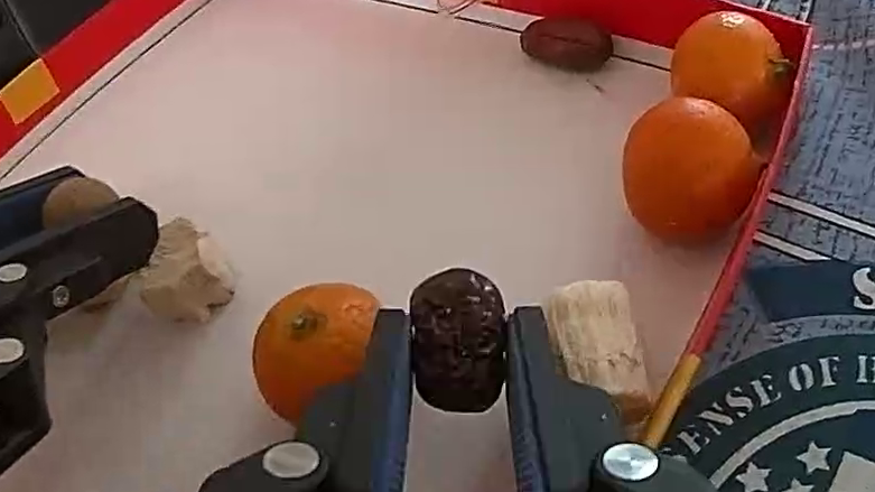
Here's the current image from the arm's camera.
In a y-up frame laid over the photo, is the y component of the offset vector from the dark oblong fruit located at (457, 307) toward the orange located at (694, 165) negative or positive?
Positive

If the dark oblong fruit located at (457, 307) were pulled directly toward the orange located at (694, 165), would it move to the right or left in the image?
Right

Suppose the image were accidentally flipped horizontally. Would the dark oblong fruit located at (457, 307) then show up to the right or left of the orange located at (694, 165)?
Right

